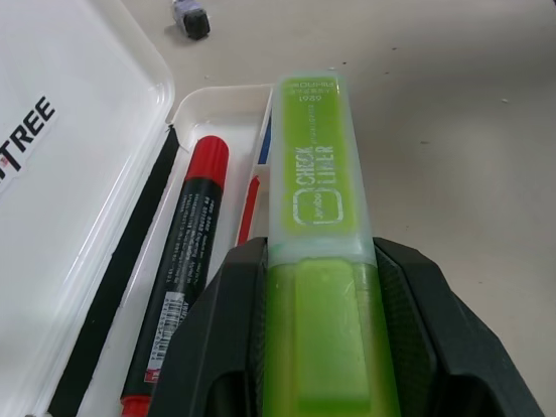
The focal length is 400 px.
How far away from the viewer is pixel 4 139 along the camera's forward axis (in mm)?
131

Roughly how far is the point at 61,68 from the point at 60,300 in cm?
8.7

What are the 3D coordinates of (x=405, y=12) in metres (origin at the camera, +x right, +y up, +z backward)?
(0.083, 0.128, -0.259)

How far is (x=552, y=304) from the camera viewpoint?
0.416 feet

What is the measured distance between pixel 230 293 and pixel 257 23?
0.26m

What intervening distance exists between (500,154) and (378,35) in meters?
0.12

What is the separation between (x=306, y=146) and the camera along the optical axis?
10.9 cm

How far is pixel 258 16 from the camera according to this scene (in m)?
0.29

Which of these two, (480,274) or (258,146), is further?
(258,146)

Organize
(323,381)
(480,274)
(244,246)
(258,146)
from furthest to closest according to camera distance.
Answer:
(258,146), (480,274), (244,246), (323,381)

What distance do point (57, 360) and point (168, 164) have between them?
0.09 metres

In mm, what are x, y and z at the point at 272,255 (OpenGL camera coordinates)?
(-1, -11, -90)

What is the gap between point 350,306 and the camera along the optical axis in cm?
7.8

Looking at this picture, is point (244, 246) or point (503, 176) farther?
point (503, 176)

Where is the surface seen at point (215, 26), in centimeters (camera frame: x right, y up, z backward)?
(-4.5, 13.0, -28.9)

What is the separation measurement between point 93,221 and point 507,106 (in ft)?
0.63

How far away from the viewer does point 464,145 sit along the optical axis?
7.01 inches

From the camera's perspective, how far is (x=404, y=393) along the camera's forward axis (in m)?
0.07

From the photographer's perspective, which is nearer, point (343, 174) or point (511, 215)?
point (343, 174)

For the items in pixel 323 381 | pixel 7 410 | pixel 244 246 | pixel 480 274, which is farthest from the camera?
pixel 480 274

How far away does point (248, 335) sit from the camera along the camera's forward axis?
0.06 meters

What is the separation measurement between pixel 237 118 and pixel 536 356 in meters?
0.17

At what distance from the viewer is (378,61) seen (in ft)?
0.75
